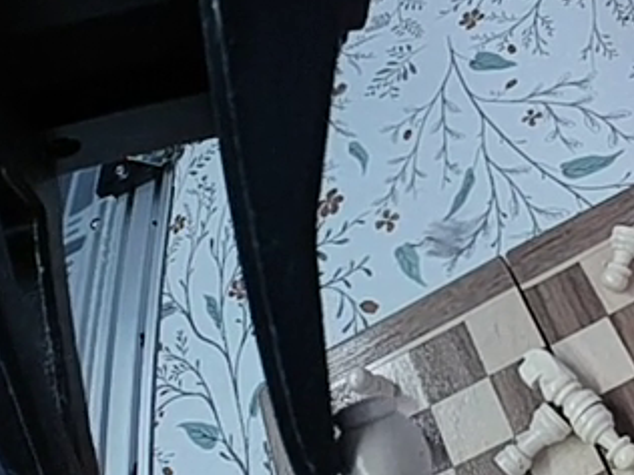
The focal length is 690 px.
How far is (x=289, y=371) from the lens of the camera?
85mm

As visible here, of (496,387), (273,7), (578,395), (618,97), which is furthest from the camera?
(618,97)

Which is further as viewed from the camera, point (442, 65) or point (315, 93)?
point (442, 65)

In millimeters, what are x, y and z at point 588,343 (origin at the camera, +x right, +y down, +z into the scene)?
(113, 45, 268)

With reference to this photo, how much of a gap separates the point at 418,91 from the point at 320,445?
0.376m

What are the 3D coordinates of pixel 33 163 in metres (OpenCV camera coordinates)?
(-0.052, -0.013, 0.117)

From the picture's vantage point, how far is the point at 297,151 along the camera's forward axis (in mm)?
85

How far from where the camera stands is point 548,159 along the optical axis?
358 mm

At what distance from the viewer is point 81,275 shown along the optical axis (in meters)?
0.523

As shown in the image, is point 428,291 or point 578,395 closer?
point 578,395

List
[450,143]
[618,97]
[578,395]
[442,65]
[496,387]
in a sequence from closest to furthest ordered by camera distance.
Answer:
[578,395]
[496,387]
[618,97]
[450,143]
[442,65]

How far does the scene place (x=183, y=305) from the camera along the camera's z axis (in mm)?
445

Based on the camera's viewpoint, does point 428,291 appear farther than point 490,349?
Yes

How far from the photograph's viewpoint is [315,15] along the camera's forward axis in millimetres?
85

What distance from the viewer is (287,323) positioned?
85 millimetres

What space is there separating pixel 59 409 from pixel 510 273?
0.250 m

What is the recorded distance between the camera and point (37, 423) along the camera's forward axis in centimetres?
8.2

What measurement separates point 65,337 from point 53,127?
0.131 feet

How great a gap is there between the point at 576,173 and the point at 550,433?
0.512 ft

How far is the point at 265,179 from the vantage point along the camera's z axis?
8.5cm

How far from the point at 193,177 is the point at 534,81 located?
25.7 centimetres

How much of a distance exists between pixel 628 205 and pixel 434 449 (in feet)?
0.466

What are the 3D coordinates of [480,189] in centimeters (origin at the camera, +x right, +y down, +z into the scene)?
(9.0, -2.7, 37.0)
